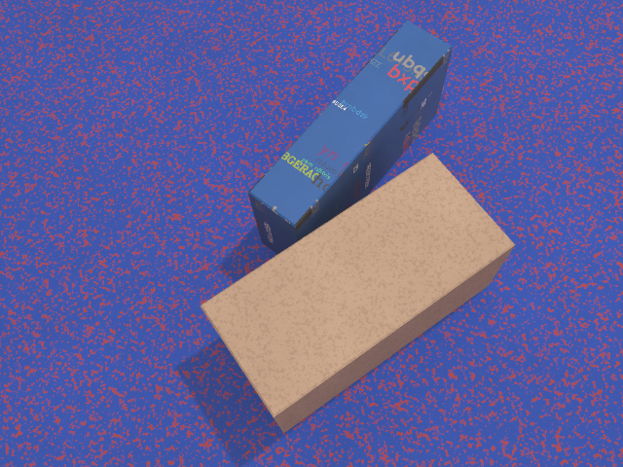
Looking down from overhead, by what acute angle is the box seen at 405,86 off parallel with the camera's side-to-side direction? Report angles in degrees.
51
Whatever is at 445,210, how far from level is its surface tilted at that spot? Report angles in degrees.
0
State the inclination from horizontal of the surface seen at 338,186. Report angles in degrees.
89
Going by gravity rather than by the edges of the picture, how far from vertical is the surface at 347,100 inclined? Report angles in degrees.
90
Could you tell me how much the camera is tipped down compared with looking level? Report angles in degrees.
67
